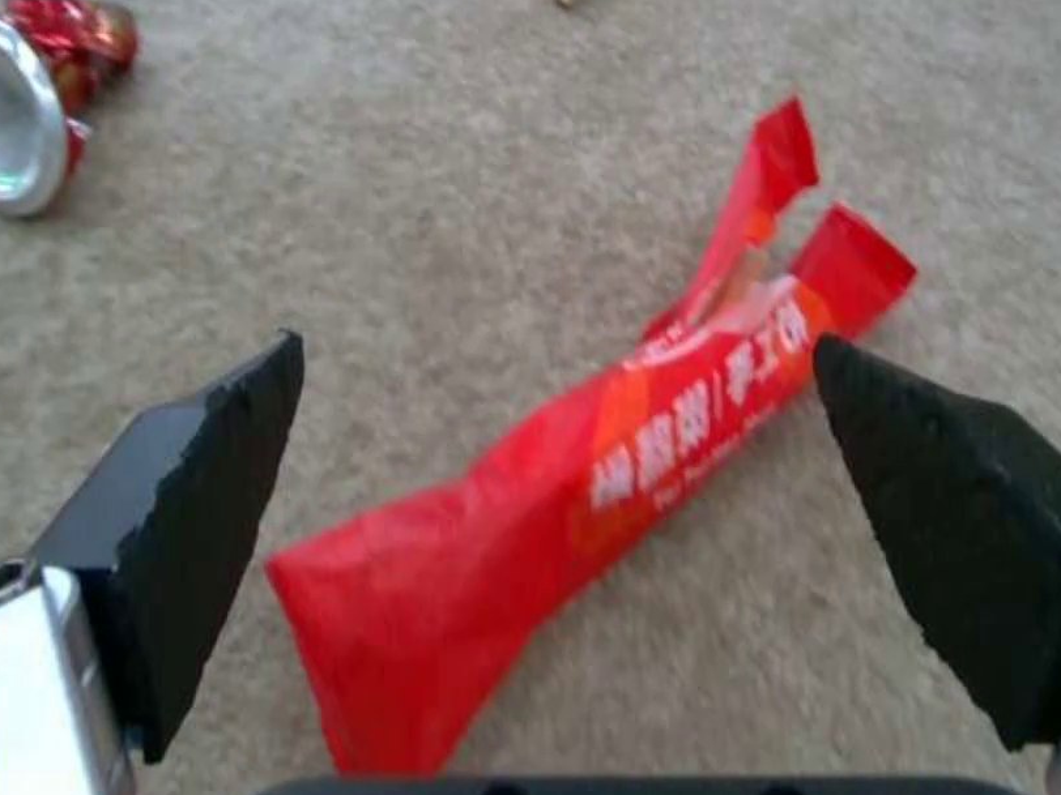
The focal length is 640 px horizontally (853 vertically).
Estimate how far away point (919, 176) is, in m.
0.335
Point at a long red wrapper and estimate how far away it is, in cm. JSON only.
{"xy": [416, 599], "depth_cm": 15.2}
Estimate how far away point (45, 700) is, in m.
0.060
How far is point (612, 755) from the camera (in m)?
0.169
